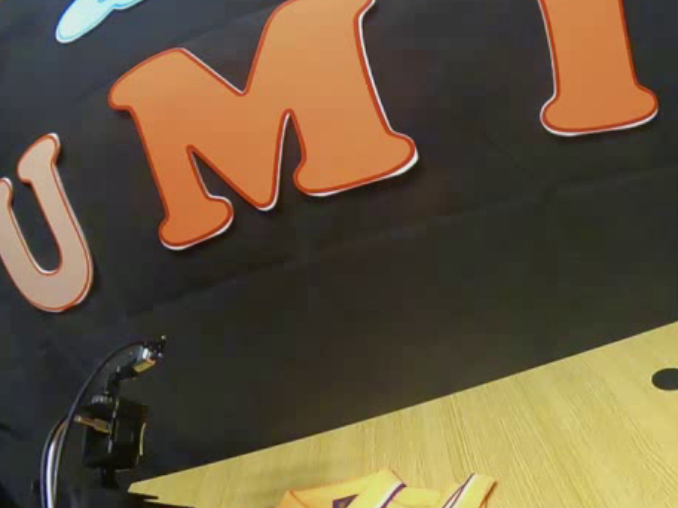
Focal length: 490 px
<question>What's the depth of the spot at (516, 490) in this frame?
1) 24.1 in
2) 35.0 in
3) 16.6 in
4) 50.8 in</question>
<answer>3)</answer>
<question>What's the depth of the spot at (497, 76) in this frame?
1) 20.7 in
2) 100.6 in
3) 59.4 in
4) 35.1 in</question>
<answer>1)</answer>
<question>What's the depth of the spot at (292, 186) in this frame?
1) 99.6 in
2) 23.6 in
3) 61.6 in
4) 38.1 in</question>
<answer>2)</answer>
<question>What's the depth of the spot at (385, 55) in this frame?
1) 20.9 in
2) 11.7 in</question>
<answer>1)</answer>
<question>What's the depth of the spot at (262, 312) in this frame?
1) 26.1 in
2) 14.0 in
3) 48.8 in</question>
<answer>1)</answer>
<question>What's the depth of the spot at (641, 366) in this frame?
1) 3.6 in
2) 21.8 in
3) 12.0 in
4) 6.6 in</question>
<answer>2)</answer>
